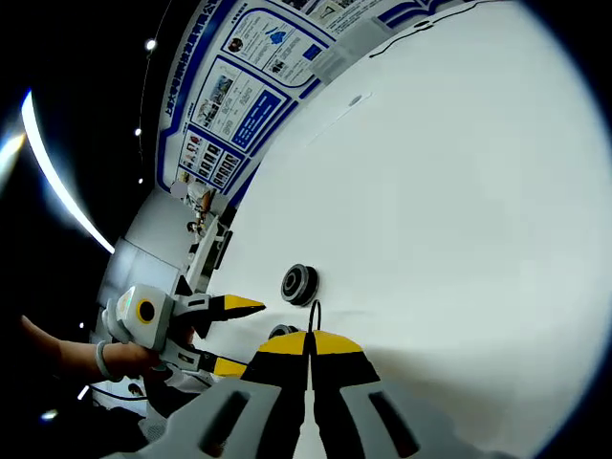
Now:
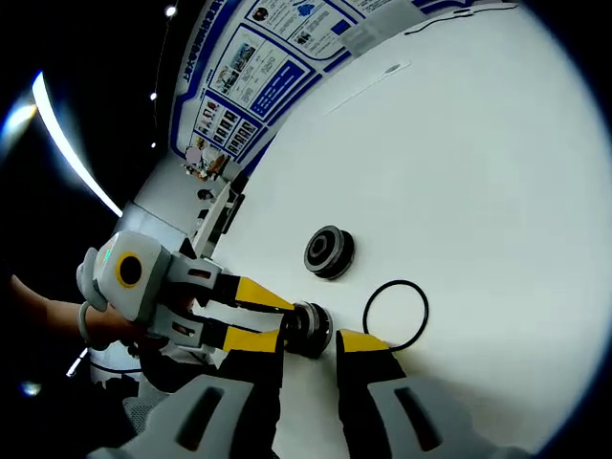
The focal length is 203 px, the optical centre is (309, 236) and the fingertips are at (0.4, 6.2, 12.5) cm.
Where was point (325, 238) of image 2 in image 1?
[294, 274]
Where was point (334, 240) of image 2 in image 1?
[300, 275]
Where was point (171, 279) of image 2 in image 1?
[176, 314]
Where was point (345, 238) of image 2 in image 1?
[310, 273]
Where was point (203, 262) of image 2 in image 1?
[198, 295]
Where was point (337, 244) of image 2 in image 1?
[303, 278]
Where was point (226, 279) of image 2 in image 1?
[217, 300]
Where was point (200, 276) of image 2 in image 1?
[198, 304]
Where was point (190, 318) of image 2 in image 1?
[191, 351]
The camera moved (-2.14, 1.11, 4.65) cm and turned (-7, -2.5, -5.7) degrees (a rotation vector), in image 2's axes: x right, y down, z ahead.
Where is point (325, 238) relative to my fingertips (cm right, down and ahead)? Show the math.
In image 1: (294, 274)
Lens distortion: small
With the camera's turn undone = (294, 274) rotated by (7, 2.5, 5.7) degrees = (301, 248)
Parallax in x = 301 - 325 = -24 px
Pixels from centre = 301 - 309 = -8 px
Depth = (focal length · move right - pixels from centre · move ahead) / parallax = (203 · (-2.14) - (-8) · 4.65) / (-24) = (-434.42 - (-37.2)) / (-24) = -397.22 / (-24) = 16.6 cm
Right of the camera = (x - centre x) · depth / focal length = (325 - 309) · 16.6 / 203 = 1.3 cm
Down from the camera = (y - centre y) · depth / focal length = (238 - 236) · 16.6 / 203 = 0.2 cm
From the fingertips = (right, down, depth) - fingertips = (1.3, 0.2, 16.6) - (0.4, 6.2, 12.5) = (0.9, -6.0, 4.1) cm
Is that point where the fingertips would close? no
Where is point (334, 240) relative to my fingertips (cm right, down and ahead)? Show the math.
In image 1: (300, 275)
Lens distortion: small
With the camera's turn undone = (300, 275) rotated by (7, 2.5, 5.7) degrees = (306, 249)
Parallax in x = 306 - 334 = -28 px
Pixels from centre = 306 - 309 = -3 px
Depth = (focal length · move right - pixels from centre · move ahead) / parallax = (203 · (-2.14) - (-3) · 4.65) / (-28) = (-434.42 - (-13.95)) / (-28) = -420.47 / (-28) = 15.0 cm
Right of the camera = (x - centre x) · depth / focal length = (334 - 309) · 15.0 / 203 = 1.8 cm
Down from the camera = (y - centre y) · depth / focal length = (240 - 236) · 15.0 / 203 = 0.3 cm
From the fingertips = (right, down, depth) - fingertips = (1.8, 0.3, 15.0) - (0.4, 6.2, 12.5) = (1.4, -5.9, 2.5) cm
Is that point where the fingertips would close? no
